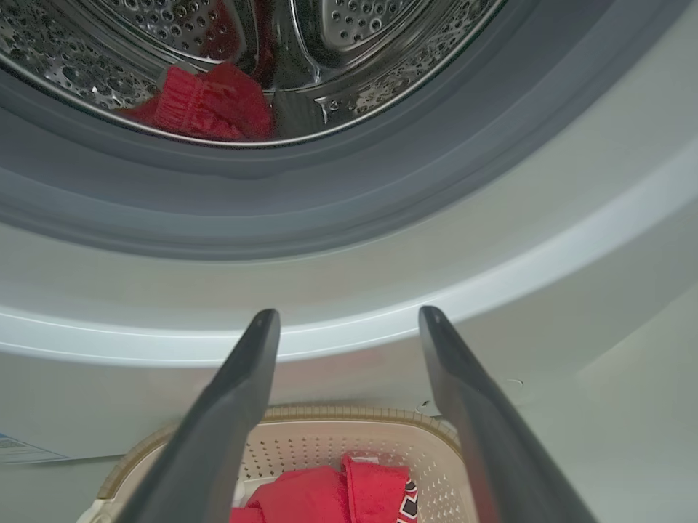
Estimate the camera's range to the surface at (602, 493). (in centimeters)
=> 39.1
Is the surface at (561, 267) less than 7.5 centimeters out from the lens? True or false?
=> false
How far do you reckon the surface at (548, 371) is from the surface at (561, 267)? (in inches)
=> 6.5
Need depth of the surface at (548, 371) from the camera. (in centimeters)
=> 29.9
